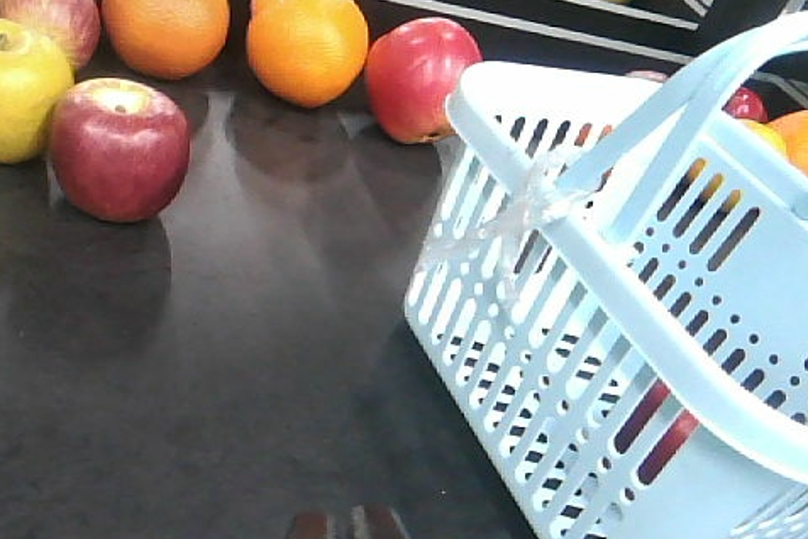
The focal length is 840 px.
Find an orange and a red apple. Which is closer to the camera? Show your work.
Orange: pixel (166, 29), depth ≈ 60.8 cm
Red apple: pixel (121, 138), depth ≈ 46.4 cm
Depths: 46.4 < 60.8
Answer: red apple
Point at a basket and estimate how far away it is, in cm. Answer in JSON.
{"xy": [666, 341], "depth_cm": 30.6}
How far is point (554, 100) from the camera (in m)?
0.468
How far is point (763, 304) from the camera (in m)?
0.478
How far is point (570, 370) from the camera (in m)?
0.370
